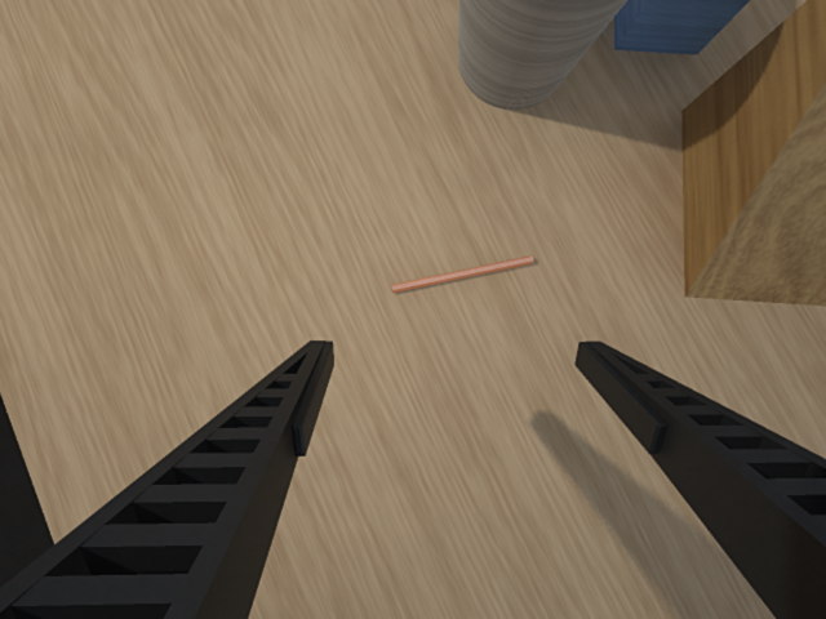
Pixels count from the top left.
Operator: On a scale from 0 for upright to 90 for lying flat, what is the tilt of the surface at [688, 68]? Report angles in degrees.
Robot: 90
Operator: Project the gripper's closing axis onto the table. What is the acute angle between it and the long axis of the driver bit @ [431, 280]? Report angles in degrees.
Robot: 12
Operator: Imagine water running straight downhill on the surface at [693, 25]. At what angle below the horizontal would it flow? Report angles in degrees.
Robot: 90
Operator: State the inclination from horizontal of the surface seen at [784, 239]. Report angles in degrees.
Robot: 47
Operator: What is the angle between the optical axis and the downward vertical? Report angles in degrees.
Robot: 7
